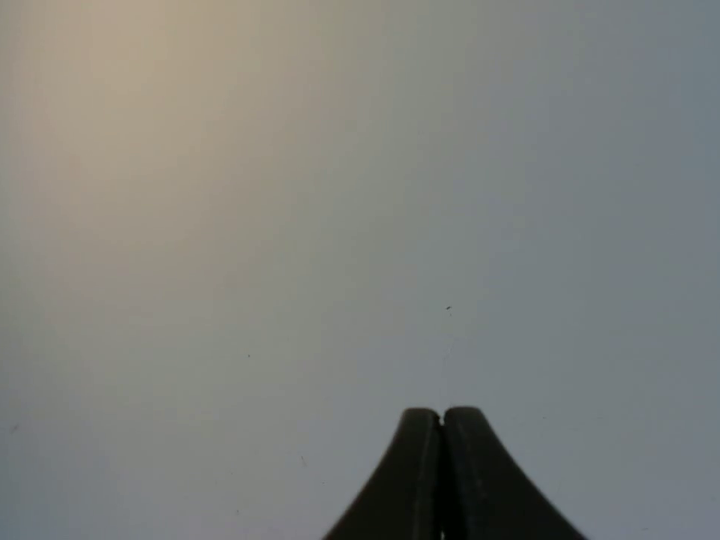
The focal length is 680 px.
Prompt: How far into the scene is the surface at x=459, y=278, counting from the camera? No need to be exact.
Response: 46 centimeters

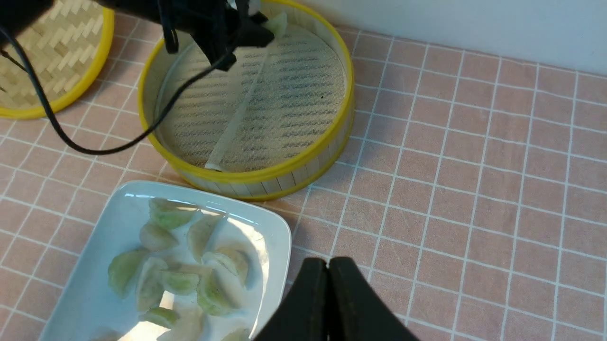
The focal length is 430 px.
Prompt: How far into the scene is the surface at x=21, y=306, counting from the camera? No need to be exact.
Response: 50 centimeters

